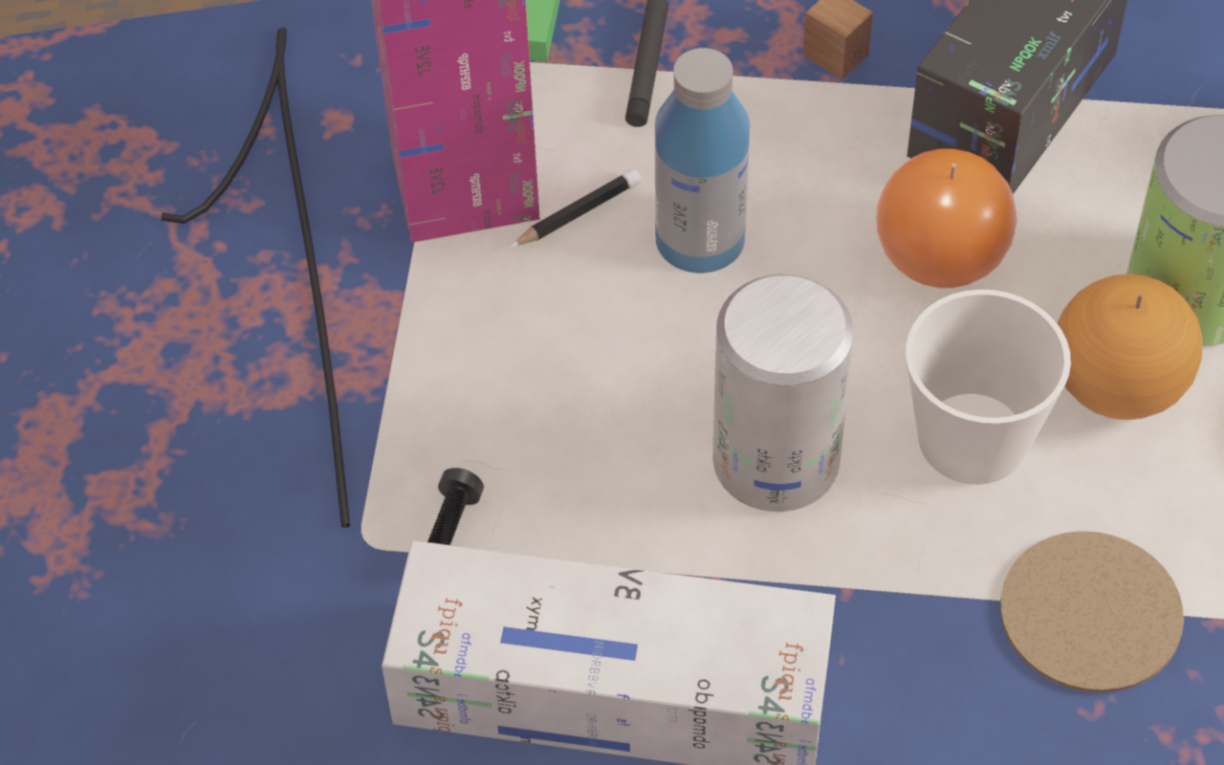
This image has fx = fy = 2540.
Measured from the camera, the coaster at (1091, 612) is 1.26 meters away.
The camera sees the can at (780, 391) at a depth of 1.21 meters.
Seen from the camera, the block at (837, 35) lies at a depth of 1.44 meters.
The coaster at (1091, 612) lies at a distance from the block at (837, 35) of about 0.38 meters.
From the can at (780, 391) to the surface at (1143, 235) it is 0.24 meters.
